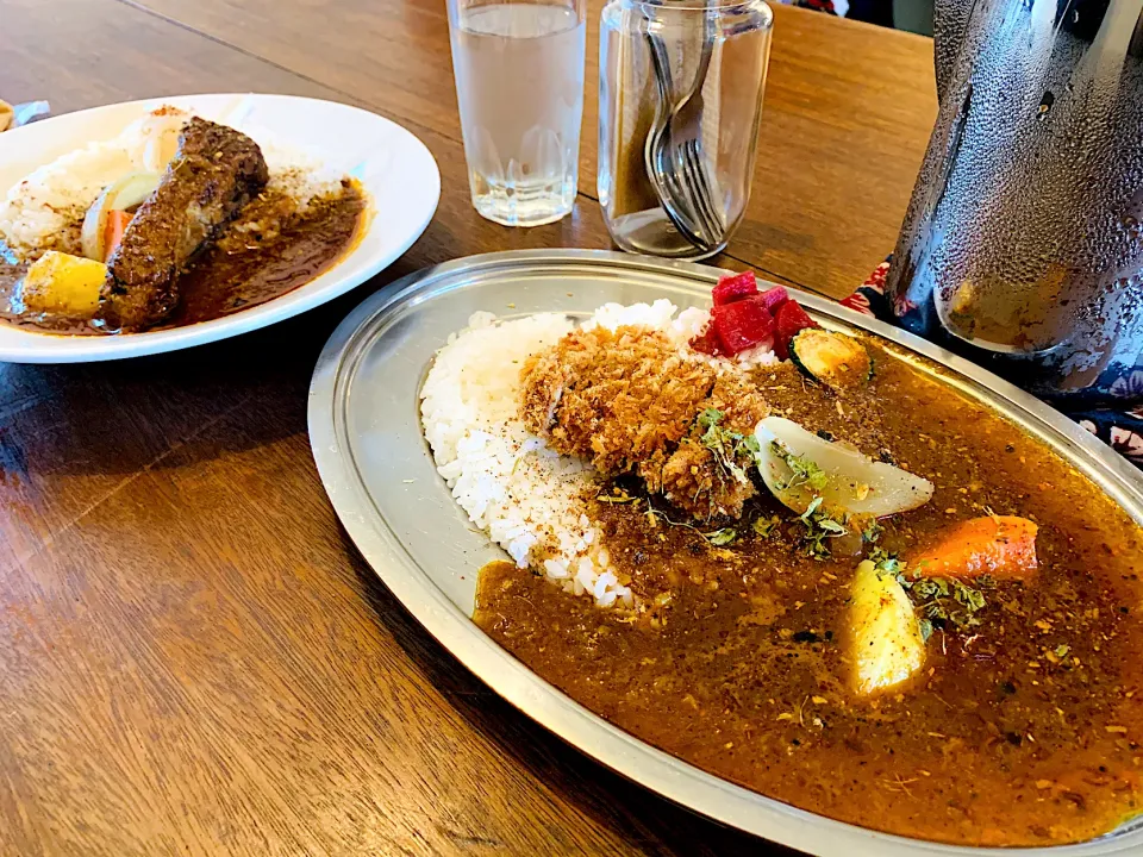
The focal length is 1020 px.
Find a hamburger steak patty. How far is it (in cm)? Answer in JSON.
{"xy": [180, 221], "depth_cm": 49.7}
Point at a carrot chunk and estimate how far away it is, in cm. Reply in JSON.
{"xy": [982, 550], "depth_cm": 36.9}
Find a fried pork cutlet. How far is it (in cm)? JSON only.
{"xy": [644, 416], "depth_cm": 40.8}
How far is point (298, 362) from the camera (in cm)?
47.3
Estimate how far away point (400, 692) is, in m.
0.346
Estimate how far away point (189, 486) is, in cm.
41.1
